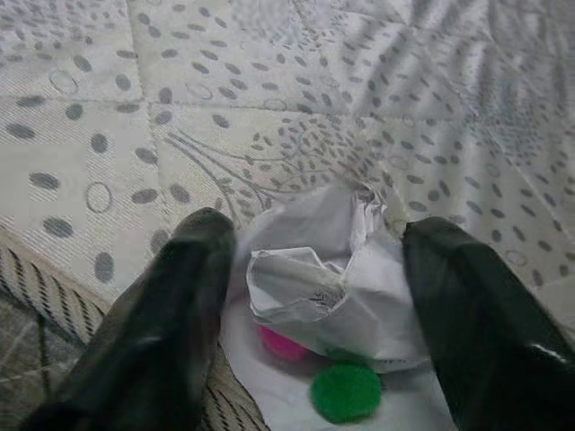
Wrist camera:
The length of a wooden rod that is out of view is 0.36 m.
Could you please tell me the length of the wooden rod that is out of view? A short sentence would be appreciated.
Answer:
The wooden rod is 0.36 m long.
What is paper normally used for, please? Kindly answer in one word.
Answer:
Writing
What's nearer the camera in this picture, the spot at column 526, row 56 or the spot at column 89, row 240?
Answer:
spot at column 89, row 240
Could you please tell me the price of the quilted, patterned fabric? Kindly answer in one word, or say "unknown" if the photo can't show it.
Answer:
Unknown
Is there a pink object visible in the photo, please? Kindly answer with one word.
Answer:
Yes
